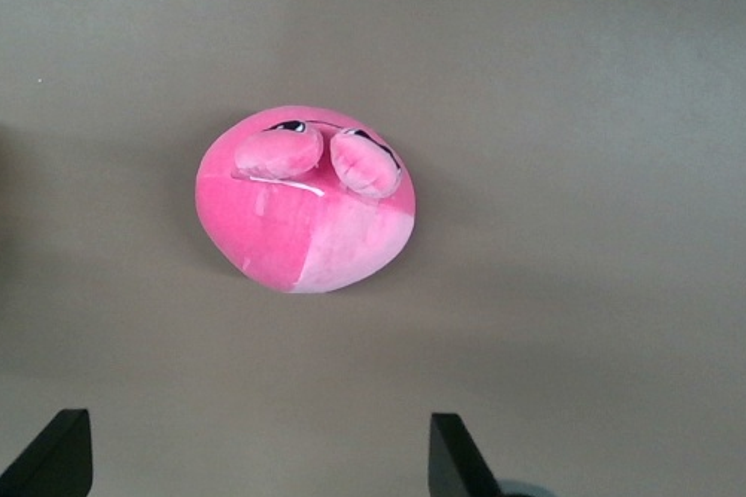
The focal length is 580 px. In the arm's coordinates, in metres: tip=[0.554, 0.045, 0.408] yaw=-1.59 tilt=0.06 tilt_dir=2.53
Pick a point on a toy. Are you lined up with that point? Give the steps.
Toy: pixel (305, 200)
Where the gripper would land: (299, 234)
Offset right in the picture ≈ 0.005 m
Offset up in the picture ≈ 0.027 m
Picture right, in the arm's axes = (cos(yaw), sin(yaw)) = (cos(-1.59), sin(-1.59)) = (-0.019, -1.000)
Picture up, in the arm's axes = (-sin(yaw), cos(yaw)) = (1.000, -0.019)
Move = offset right × picture right + offset up × picture up = 0.005 × (-0.019, -1.000) + 0.027 × (1.000, -0.019) = (0.027, -0.006) m
Target = tip + move = (0.554, 0.045) + (0.027, -0.006) = (0.581, 0.039) m
Length of the move = √(0.027² + (-0.006)²) = 0.028 m
Lined up (within 0.02 m)? 0.028 ≥ 0.02, so no
